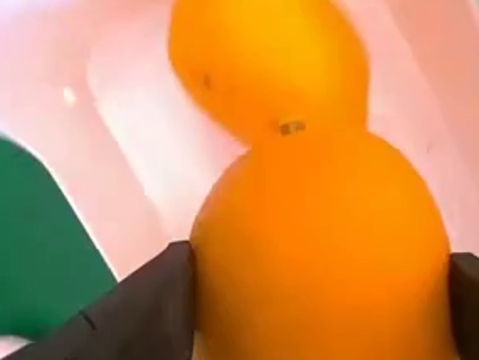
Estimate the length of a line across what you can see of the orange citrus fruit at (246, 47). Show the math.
Actual size ≈ 5.9 cm
Edges: (169, 59), (356, 31)
Size in the image = √((356 - 169)² + (59 - 31)²) = 189 px
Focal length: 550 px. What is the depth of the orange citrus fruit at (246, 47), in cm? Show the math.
Distance from the camera = focal length · actual size / size in the image = 550 · 5.9 / 189 = 17.2 cm
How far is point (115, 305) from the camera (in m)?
0.077
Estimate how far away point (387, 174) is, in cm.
10.0
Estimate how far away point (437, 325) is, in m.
0.096
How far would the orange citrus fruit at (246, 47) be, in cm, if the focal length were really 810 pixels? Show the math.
Distance from the camera = focal length · actual size / size in the image = 810 · 5.9 / 189 = 25.3 cm
